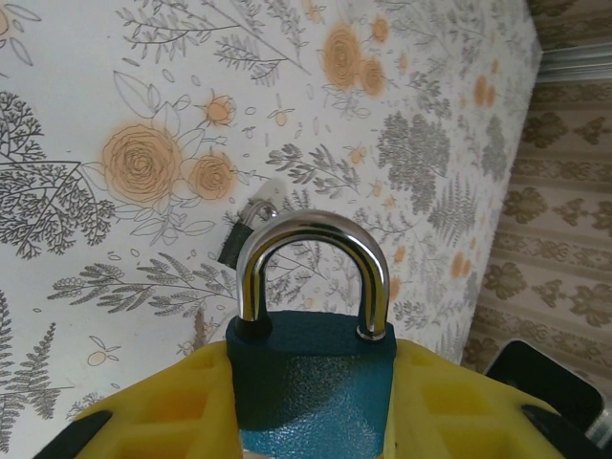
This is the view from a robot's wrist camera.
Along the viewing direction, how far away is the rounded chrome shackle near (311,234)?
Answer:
7.3 cm
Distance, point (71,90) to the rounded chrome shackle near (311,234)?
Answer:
15.2 cm
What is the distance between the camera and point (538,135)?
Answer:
67.9 cm
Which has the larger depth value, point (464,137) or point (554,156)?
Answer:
point (554,156)
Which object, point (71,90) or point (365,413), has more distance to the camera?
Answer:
point (71,90)
